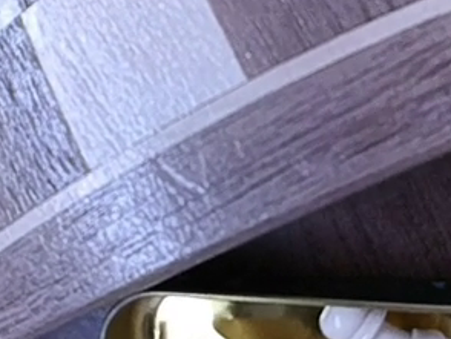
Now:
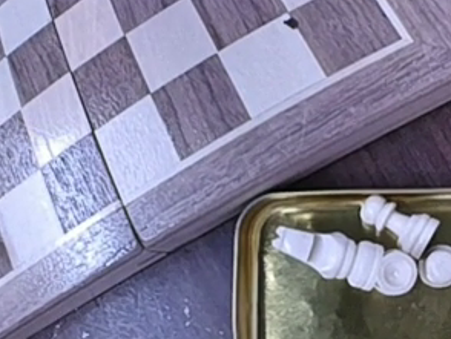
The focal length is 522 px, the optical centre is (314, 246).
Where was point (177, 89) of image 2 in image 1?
out of view
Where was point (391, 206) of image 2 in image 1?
[378, 320]
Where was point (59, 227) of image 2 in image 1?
out of view
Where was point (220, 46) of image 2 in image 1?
[25, 1]
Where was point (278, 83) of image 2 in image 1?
[139, 90]
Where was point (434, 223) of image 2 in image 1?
out of view
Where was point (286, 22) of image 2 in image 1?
out of view
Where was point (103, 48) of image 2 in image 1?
out of view
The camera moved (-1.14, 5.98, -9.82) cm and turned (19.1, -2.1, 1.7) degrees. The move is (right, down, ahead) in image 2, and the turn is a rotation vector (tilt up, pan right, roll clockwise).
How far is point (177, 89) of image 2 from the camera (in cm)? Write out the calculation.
Same point in image 1: out of view, so can't triangulate
Estimated depth ≈ 18.2 cm
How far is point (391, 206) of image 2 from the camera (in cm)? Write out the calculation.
Same point in image 1: (378, 320)
Lens distortion: small
Without the rotation = (378, 320) rotated by (-19.1, 2.1, -1.7) degrees = (411, 512)
Shift in y = 512 - 206 = 306 px
Pixels from centre = 512 - 246 = 266 px
Depth = (focal length × move down - pixels from centre × move ahead) / shift = (522 × 5.98 - 266 × (-9.82)) / 306 = (3121.56 - (-2612.12)) / 306 = 5733.68 / 306 = 18.7 cm
